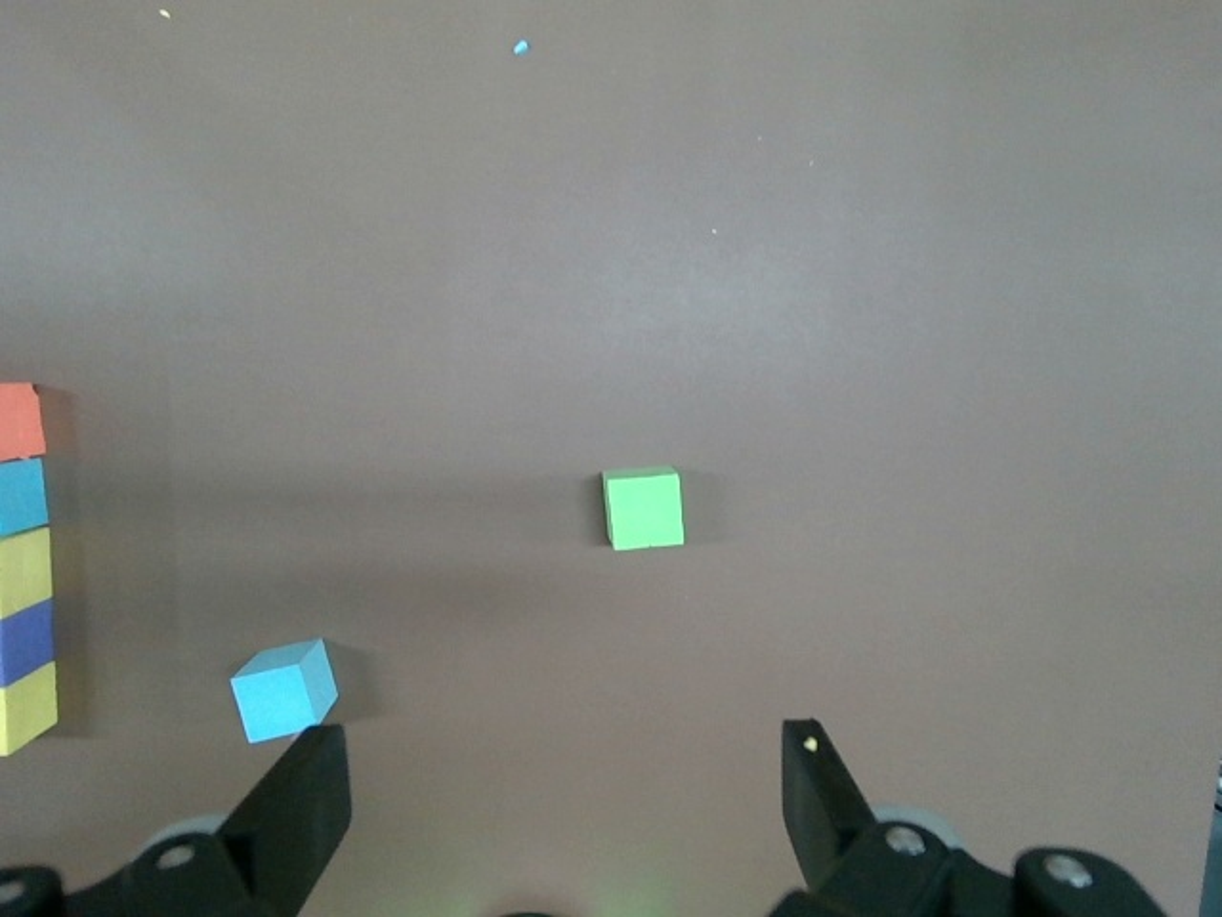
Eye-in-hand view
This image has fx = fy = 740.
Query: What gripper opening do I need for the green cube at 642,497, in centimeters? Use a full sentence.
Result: Side to side, the width of the green cube at 642,497 is about 6.1 cm.
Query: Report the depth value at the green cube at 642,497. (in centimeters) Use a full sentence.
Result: Measured from the camera, the green cube at 642,497 is 60.5 cm away.
